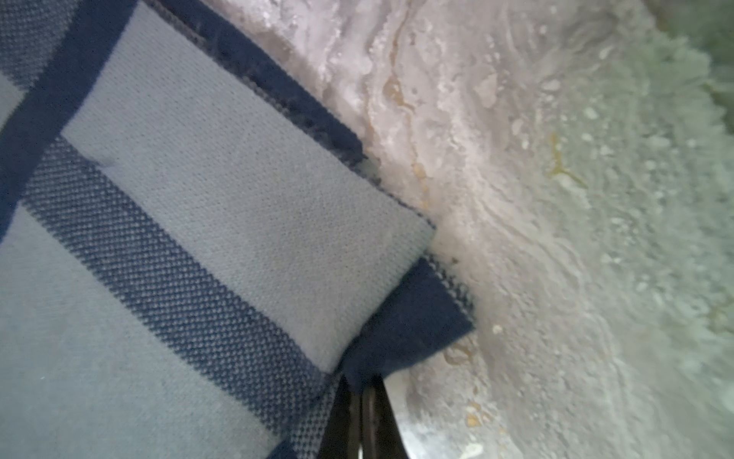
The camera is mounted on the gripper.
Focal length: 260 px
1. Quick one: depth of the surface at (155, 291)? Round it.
9 centimeters
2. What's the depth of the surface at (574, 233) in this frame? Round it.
9 centimeters
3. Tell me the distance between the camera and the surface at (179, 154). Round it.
9 centimeters
